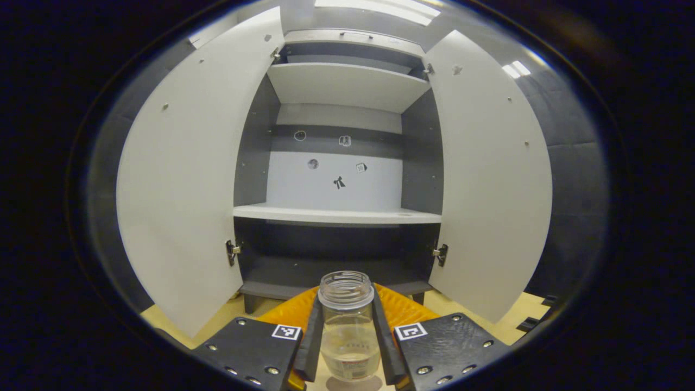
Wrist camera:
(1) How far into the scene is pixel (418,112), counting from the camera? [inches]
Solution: 19.7 inches.
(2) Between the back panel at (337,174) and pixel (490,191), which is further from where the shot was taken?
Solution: The back panel at (337,174).
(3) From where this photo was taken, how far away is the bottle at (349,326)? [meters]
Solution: 0.094 meters.
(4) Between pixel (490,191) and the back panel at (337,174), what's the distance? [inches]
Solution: 19.4 inches.
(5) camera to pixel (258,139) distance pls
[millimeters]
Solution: 440 millimeters.
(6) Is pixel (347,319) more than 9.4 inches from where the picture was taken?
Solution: No.
